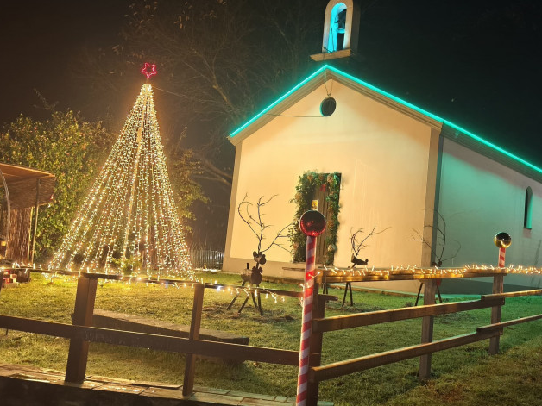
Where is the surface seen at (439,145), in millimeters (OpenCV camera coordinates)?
(4201, -1442, 14324)

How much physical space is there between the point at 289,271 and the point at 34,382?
1220cm

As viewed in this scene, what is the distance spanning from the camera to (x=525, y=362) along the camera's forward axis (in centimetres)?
712

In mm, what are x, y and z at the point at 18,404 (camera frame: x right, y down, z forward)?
(-2096, 1676, 4700)

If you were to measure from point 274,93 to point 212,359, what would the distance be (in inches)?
899

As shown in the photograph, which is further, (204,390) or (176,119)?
(176,119)

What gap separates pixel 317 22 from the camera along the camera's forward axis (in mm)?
26690

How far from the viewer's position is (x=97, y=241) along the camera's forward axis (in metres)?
15.5

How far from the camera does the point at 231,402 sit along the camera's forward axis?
4.41 meters

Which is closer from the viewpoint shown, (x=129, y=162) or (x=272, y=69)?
(x=129, y=162)

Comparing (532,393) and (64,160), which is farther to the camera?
(64,160)

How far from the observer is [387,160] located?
597 inches

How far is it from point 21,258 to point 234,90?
16.7 meters

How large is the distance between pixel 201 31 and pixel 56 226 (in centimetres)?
1322

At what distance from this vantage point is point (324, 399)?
17.3 ft

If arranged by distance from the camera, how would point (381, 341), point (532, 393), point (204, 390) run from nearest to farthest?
1. point (204, 390)
2. point (532, 393)
3. point (381, 341)

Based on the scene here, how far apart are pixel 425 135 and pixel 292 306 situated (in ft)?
20.2

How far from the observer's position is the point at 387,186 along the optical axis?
1507 centimetres

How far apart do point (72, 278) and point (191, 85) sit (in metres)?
15.4

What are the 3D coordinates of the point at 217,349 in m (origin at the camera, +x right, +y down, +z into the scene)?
(-0.42, 1.15, 4.45)

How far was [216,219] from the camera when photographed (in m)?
35.6

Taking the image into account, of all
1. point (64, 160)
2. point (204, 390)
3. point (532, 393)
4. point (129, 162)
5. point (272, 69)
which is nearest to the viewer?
point (204, 390)

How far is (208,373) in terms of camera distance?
5.95 m
